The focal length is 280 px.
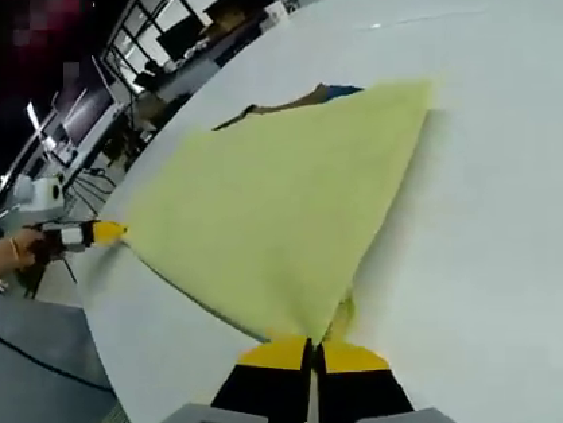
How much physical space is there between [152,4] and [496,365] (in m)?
5.511

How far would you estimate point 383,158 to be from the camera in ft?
0.544

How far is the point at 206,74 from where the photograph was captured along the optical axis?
215.2 cm

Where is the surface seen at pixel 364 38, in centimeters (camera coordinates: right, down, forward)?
(11.8, -25.9, 35.4)

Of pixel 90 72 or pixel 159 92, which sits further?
pixel 159 92

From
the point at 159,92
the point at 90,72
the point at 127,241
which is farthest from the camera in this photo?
the point at 159,92

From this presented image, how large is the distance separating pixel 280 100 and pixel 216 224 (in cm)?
20.1

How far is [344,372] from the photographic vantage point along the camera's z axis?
0.080m

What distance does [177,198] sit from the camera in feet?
1.047

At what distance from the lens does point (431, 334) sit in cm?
10.3

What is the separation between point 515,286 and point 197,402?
187 mm

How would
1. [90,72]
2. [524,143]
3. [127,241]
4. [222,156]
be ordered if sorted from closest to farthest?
[524,143] → [222,156] → [127,241] → [90,72]

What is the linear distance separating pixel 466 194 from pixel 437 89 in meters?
0.118

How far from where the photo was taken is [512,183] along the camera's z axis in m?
0.116

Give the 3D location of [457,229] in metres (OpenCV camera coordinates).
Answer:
(0.088, 0.010, 0.124)

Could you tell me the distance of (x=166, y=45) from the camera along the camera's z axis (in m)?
2.394

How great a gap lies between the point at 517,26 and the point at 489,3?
11.9 cm

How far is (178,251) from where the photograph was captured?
247mm

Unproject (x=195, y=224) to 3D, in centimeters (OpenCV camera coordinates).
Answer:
(-7.9, 1.2, 25.3)

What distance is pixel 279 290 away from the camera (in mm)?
155

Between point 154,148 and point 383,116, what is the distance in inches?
22.67

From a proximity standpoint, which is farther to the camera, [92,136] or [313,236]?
[92,136]

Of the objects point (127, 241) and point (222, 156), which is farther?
point (127, 241)
